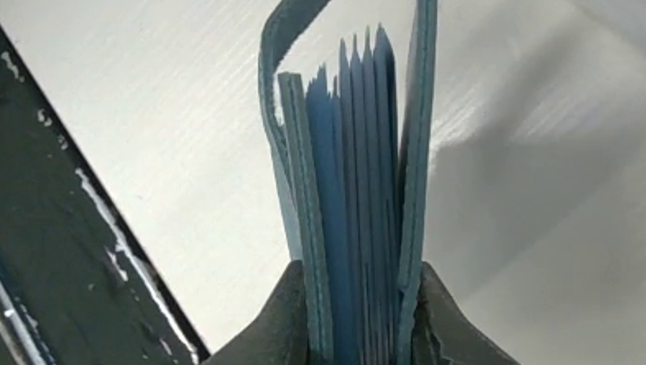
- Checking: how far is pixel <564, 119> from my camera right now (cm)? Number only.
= 21
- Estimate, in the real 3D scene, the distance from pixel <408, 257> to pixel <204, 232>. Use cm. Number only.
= 17
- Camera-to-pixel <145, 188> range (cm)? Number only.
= 28
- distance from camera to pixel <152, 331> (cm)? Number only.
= 27
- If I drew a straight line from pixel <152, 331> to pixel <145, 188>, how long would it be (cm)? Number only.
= 5
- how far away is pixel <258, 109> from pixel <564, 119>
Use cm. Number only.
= 11
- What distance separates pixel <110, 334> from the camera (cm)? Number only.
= 28
